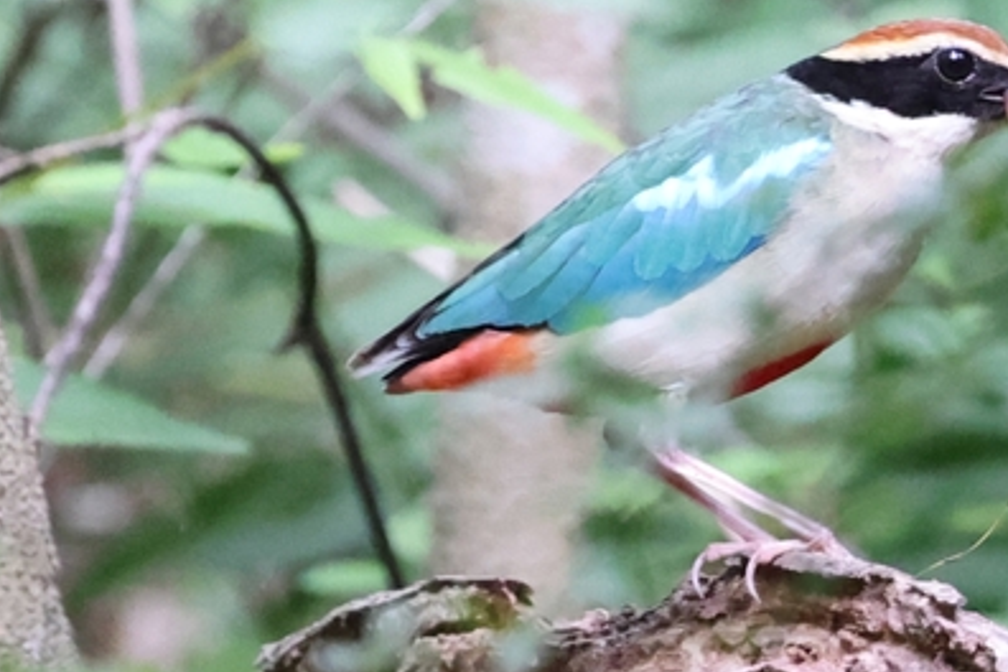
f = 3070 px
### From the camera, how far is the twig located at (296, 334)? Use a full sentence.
Seen from the camera, the twig located at (296, 334) lies at a depth of 83.7 centimeters.

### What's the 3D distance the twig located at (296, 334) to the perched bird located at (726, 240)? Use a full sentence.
As the crow flies, the twig located at (296, 334) to the perched bird located at (726, 240) is 14.4 centimeters.

